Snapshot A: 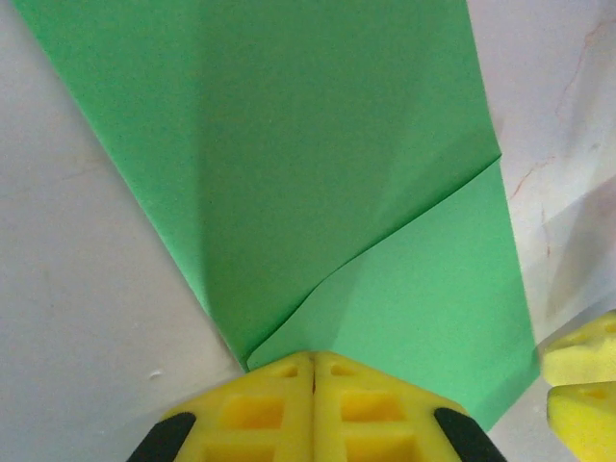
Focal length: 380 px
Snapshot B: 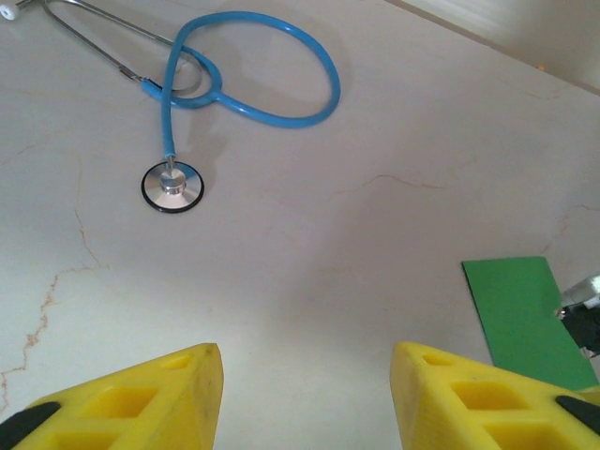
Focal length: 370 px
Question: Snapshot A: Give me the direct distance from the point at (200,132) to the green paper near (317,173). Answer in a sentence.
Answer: In the real scene, the point at (200,132) and the green paper near (317,173) are separated by 2.8cm, point to point.

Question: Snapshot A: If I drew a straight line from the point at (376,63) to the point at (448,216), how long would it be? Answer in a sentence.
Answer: The real-world distance between the point at (376,63) and the point at (448,216) is approximately 4.9cm.

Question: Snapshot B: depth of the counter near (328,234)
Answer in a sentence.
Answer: The camera's distance to the counter near (328,234) comes out to 30.7cm.

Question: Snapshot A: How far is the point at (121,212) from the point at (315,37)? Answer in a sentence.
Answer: A straight line from the point at (121,212) to the point at (315,37) would be 5.4cm long.

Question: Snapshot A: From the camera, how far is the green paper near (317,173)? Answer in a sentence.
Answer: Measured from the camera, the green paper near (317,173) is 8.7cm away.

